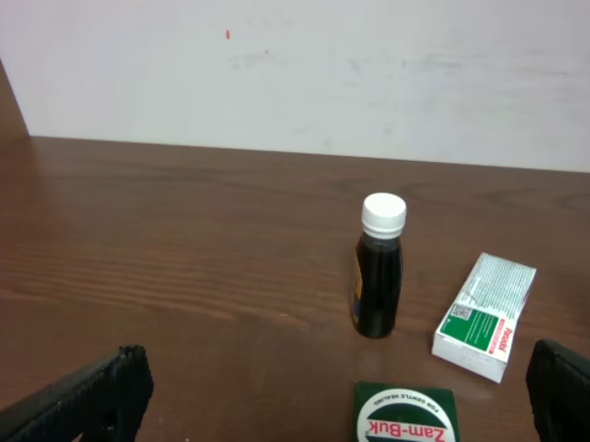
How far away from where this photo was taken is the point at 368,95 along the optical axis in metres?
0.557

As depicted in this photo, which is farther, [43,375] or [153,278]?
[153,278]

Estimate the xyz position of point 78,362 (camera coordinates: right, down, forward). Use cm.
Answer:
(-15.7, 10.3, 30.3)

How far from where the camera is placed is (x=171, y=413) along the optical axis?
0.870 ft

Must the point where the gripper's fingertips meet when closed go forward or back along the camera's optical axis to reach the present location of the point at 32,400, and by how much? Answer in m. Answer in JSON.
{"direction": "back", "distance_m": 0.025}

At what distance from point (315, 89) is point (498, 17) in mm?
251

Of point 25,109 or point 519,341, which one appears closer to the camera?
point 519,341

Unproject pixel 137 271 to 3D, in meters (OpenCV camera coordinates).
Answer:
(-0.148, 0.048, 0.389)

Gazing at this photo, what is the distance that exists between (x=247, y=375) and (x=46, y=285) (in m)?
0.215

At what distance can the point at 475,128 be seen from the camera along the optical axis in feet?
1.816

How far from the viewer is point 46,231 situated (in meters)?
0.453

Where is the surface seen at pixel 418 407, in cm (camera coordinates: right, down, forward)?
(7.4, 11.2, 23.2)

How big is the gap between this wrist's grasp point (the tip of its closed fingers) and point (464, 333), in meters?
0.220

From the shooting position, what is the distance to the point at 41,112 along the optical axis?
670 millimetres

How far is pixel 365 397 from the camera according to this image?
0.819 feet

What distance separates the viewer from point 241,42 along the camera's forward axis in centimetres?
55.1

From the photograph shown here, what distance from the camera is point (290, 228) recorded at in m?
0.447

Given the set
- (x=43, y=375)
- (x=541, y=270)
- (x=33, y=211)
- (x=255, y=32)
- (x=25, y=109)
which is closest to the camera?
(x=43, y=375)

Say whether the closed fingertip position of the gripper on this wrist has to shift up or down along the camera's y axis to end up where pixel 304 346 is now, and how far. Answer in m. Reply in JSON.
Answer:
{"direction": "down", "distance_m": 0.063}

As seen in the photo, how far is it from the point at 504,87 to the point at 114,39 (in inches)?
21.47

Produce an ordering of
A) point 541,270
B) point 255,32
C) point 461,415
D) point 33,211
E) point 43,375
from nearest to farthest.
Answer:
point 461,415
point 43,375
point 541,270
point 33,211
point 255,32

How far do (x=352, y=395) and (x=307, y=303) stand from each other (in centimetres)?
9.4

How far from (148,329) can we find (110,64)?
447 millimetres

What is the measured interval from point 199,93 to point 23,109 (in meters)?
0.301

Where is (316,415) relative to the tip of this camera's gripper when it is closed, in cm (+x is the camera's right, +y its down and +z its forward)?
(0.7, 9.3, 16.4)

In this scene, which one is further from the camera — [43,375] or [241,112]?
[241,112]

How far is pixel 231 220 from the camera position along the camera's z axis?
0.464m
